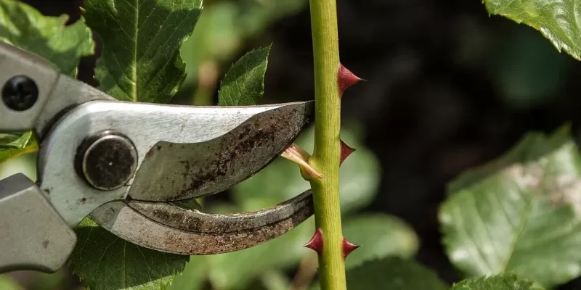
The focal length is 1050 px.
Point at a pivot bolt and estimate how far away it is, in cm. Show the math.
Pixel: (107, 160)
Edge pixels: (76, 164), (136, 156)
Span in the image = √((136 - 76)² + (164 - 156)²) = 61 px
Actual span ≈ 1.5 cm
Distance from the camera = focal length · actual span / span in the image = 1050 · 1.5 / 61 = 25.8 cm
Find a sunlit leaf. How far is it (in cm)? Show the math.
Pixel: (245, 80)
Edge pixels: (227, 105), (268, 46)
Span in the image = √((268 - 227)² + (105 - 46)²) = 72 px
Actual span ≈ 1.8 cm
Distance from the camera = focal length · actual span / span in the image = 1050 · 1.8 / 72 = 26.2 cm
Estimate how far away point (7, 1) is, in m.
0.325
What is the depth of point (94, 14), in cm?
27.8
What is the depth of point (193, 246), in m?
0.270
